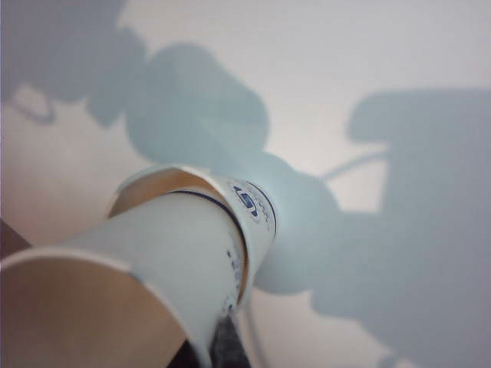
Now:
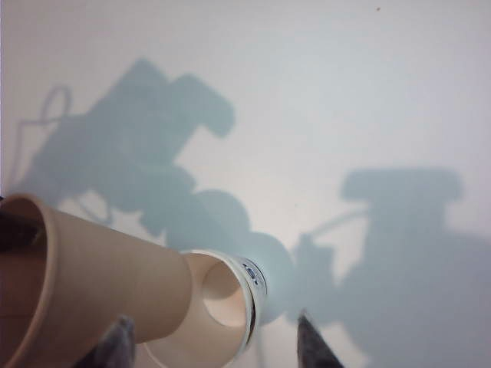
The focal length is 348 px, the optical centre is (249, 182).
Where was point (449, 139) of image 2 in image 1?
out of view
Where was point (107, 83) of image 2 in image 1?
out of view
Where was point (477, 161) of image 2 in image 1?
out of view
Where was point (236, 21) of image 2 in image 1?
out of view
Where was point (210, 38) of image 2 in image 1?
out of view
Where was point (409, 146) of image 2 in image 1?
out of view
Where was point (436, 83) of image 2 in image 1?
out of view
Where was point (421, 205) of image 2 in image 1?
out of view
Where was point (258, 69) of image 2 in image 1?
out of view
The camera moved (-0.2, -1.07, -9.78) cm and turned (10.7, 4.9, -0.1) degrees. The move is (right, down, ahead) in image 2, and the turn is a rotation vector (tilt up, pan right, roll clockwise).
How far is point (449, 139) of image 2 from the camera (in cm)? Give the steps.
Match in image 1: out of view, so can't triangulate
Depth by eye: about 29.1 cm
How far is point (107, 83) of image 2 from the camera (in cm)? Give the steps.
Match in image 1: out of view, so can't triangulate
Depth by eye: about 37.7 cm
